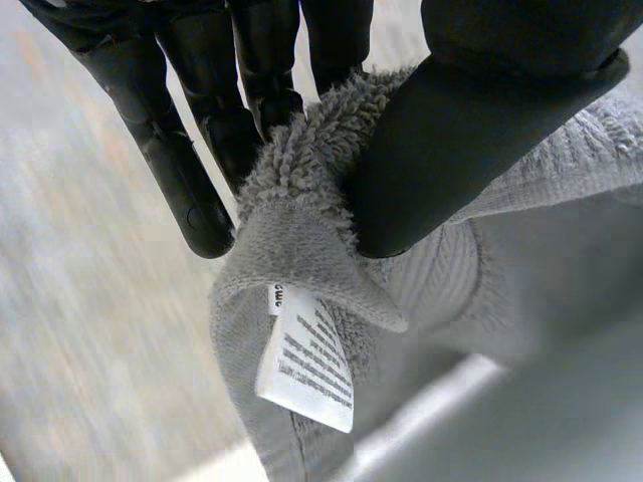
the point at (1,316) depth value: 47.9 cm
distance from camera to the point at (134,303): 51.8 cm
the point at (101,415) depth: 50.4 cm
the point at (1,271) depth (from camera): 48.0 cm
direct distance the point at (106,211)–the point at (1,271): 14.0 cm
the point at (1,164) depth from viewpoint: 48.2 cm
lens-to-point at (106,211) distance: 51.3 cm
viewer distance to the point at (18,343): 48.3 cm
